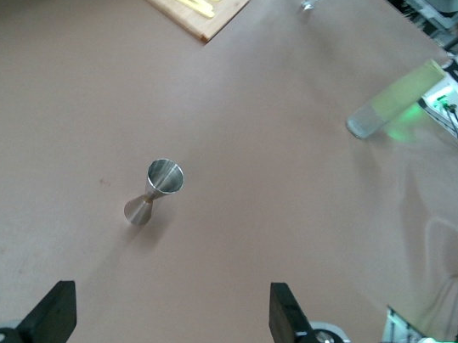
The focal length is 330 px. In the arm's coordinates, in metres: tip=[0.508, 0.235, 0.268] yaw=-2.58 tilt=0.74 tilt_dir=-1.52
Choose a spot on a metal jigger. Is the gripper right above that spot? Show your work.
Metal jigger: pixel (155, 192)
Where the gripper would land: (91, 331)
Gap right in the image: about 0.041 m
Gap up in the image: about 0.143 m
Image right, in the arm's axes = (cos(yaw), sin(yaw)) = (cos(-2.58), sin(-2.58)) = (-0.846, -0.533)
Image up, in the arm's axes = (-sin(yaw), cos(yaw)) = (0.533, -0.846)
Move = gap right * image right + gap up * image up = 0.041 * (-0.846, -0.533) + 0.143 * (0.533, -0.846) = (0.042, -0.143) m
Goal = tip + move = (0.508, 0.235) + (0.042, -0.143) = (0.550, 0.092) m
Distance to move = sqrt(0.042^2 + (-0.143)^2) = 0.149 m
Lined up (within 0.02 m)? 0.149 >= 0.02, so no
